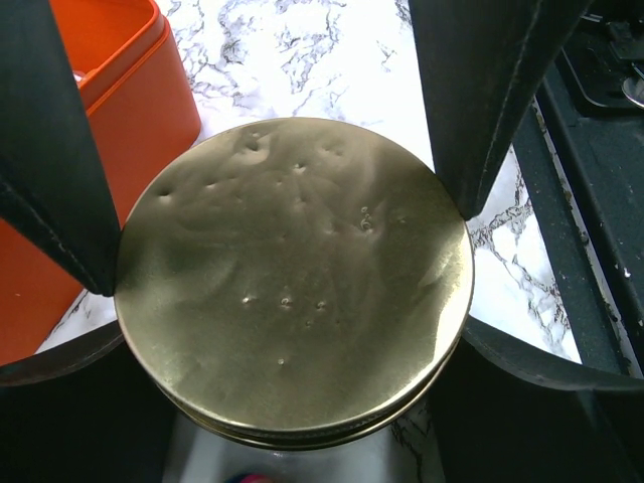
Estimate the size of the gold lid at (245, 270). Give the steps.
Physical size ≈ 7.7 cm
Edges: (119, 259), (469, 292)
Size in pixels = √((469 - 119)² + (292 - 259)²) = 352 px
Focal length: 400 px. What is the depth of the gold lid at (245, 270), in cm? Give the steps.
Distance = focal length × physical size / size in pixels = 400 × 7.7 / 352 = 8.8 cm
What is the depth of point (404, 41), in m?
0.251
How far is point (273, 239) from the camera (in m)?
0.089
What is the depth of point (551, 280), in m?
0.159
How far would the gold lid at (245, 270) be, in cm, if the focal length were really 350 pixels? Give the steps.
Distance = focal length × physical size / size in pixels = 350 × 7.7 / 352 = 7.7 cm
